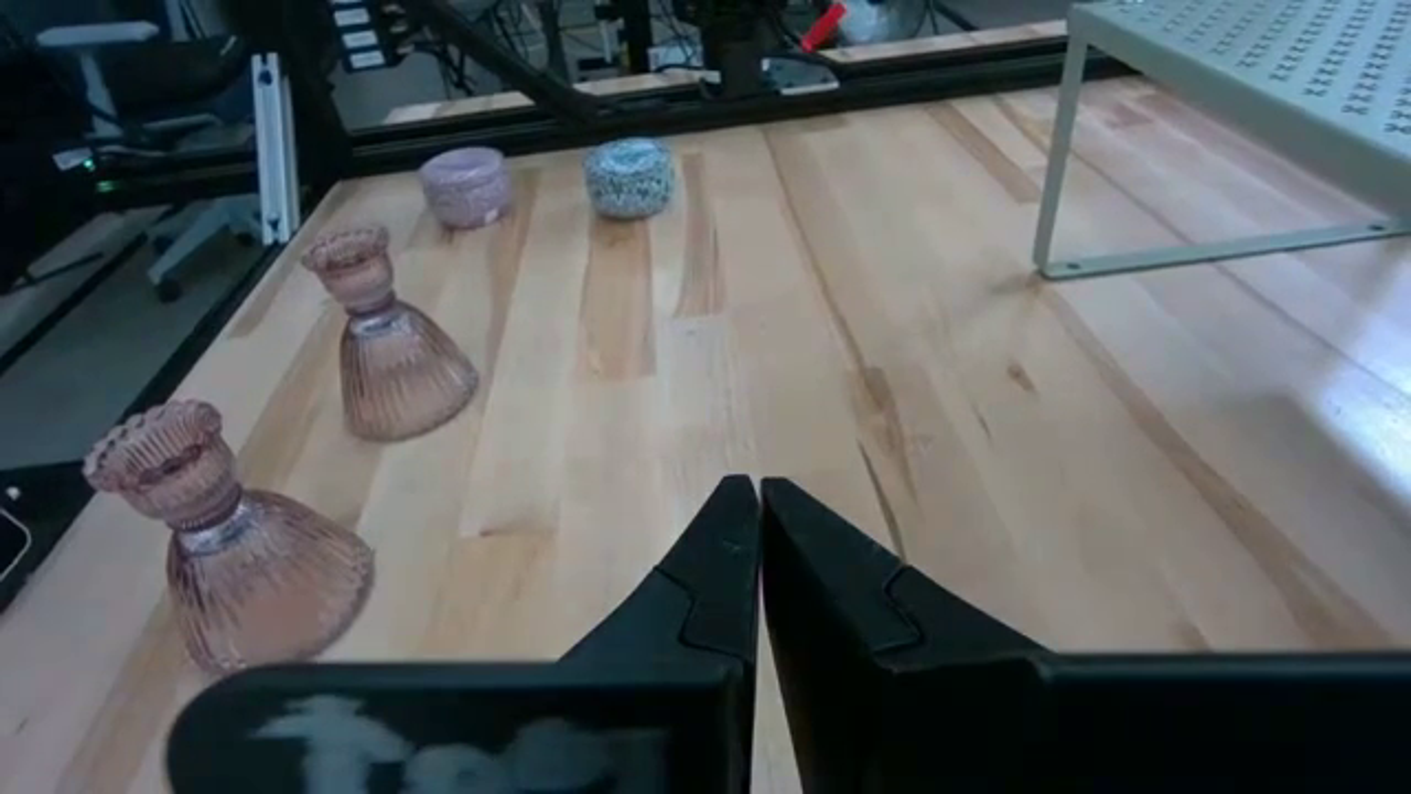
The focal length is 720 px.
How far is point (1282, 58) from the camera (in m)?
0.246
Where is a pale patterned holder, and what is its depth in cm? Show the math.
Pixel: (408, 373)
Opposite edges: (366, 227), (421, 434)
Size in pixels = √((421 − 366)² + (434 − 227)²) = 214 px
Actual size ≈ 10.0 cm
Distance = focal length × actual size ÷ size in pixels = 720 × 10.0 ÷ 214 = 33.6 cm
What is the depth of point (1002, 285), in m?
0.395
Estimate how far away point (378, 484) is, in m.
0.327
